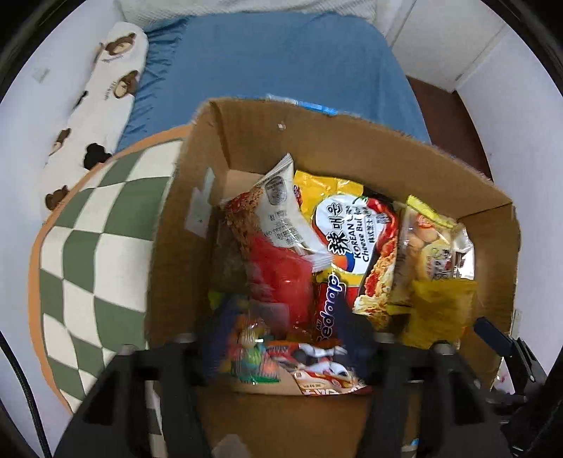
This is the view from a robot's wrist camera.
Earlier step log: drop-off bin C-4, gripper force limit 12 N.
> Tell me the distance between the camera and the surface at column 338, row 182. Reply in plain English.
The surface at column 338, row 182 sits about 19.8 cm away.
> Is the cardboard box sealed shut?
No, it's open.
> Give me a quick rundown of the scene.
An open brown cardboard box holds a pile of colorful packets, including red, yellow and clear ones. It sits on a checkered surface with blue fabric behind it. Dark, blurry gripper parts show along the bottom edge.
> Could you tell me how far apart the point at column 355, row 240 and the checked rug at column 99, row 247 really are? Reply in plain English.
I'd say 27.9 cm.
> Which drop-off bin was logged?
C-4
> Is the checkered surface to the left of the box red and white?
No, it's green and white.
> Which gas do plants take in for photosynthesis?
Carbon dioxide
> Does the checked rug at column 99, row 247 or the surface at column 381, row 78 sit farther from the camera? Reply in plain English.
The surface at column 381, row 78 is further away.
